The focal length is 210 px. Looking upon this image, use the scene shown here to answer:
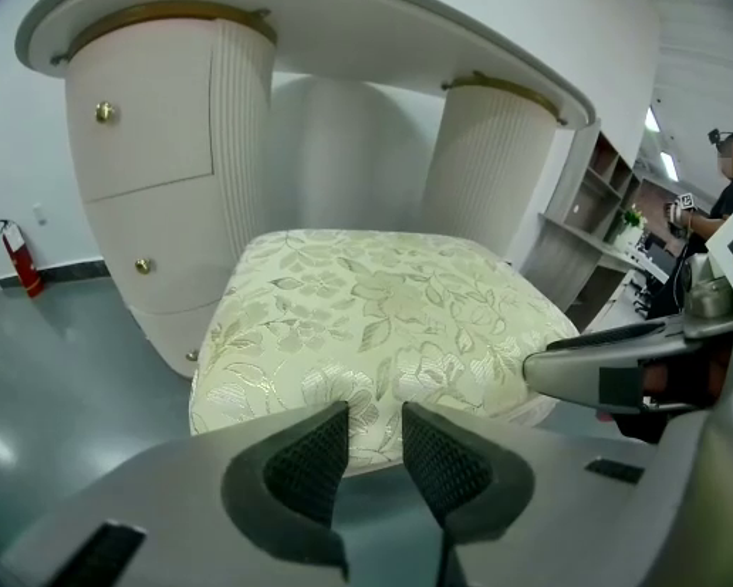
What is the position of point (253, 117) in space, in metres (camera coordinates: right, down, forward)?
(-0.191, -0.296, 0.280)

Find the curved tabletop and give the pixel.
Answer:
(347, 22)

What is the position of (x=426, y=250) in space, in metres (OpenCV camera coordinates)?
(0.063, -0.045, 0.216)

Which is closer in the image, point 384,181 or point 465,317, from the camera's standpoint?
point 465,317

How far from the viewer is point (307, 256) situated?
17.7 centimetres

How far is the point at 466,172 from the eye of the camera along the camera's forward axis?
1.416 feet

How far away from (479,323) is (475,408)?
63mm

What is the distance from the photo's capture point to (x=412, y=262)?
0.191 m

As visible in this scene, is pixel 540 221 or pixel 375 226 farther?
pixel 540 221

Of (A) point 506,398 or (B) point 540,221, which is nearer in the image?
(A) point 506,398

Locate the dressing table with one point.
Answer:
(168, 151)

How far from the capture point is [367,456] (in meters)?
0.107

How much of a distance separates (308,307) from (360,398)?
6.6cm

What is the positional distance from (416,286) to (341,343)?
0.246 ft

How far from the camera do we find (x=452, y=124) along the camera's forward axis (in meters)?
0.410

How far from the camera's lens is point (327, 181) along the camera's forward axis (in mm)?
745

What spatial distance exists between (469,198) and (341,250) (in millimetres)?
421

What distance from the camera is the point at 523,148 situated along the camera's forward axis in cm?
35.4

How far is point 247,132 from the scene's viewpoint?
0.287m
